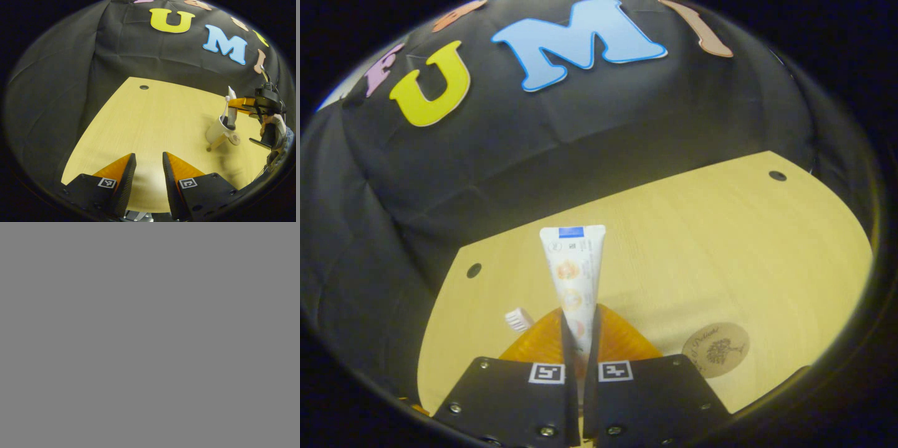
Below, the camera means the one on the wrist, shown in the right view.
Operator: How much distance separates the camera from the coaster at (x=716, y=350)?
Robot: 17.3cm.
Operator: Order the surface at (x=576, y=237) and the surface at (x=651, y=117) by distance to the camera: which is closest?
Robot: The surface at (x=576, y=237).
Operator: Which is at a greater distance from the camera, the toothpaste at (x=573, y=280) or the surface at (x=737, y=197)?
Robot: The surface at (x=737, y=197).
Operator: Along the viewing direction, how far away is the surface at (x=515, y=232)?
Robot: 53.2cm.
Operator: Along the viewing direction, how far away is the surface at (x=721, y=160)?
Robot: 50.3cm.
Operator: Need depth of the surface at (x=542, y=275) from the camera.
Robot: 37.4cm.
